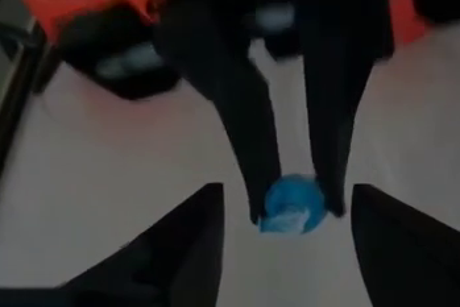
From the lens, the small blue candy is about 139 mm away.
